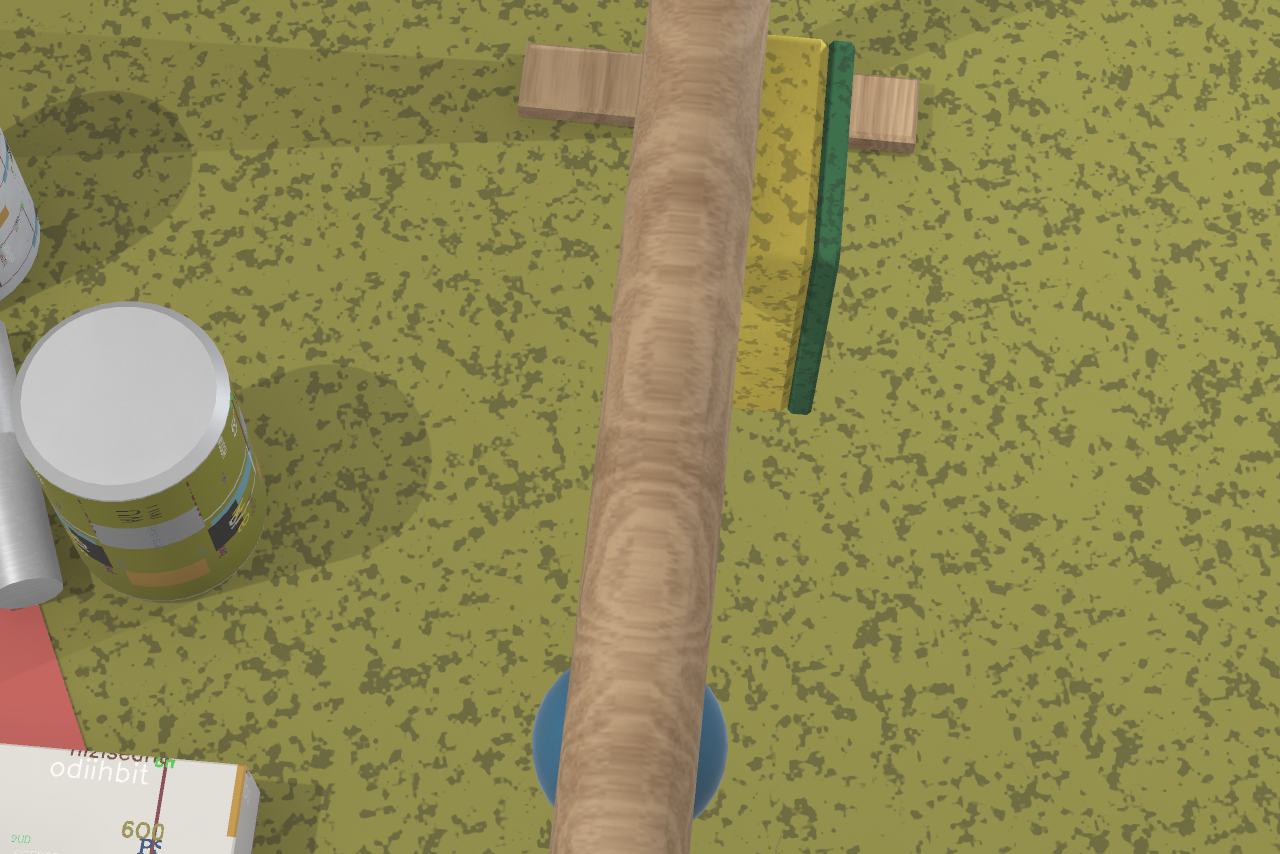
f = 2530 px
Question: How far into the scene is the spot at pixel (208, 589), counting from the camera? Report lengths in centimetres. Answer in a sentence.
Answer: The distance between the camera and the spot at pixel (208, 589) comes out to 93.8 centimetres.

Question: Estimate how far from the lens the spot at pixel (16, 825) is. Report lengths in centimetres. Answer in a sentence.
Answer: The distance between the camera and the spot at pixel (16, 825) comes out to 86.6 centimetres.

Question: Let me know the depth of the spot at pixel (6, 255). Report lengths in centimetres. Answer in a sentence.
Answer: From the viewpoint of this photo, the spot at pixel (6, 255) is 96.2 centimetres away.

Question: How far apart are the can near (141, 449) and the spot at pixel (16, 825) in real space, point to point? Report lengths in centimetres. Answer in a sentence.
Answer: Between the can near (141, 449) and the spot at pixel (16, 825), the distance is 13.8 centimetres.

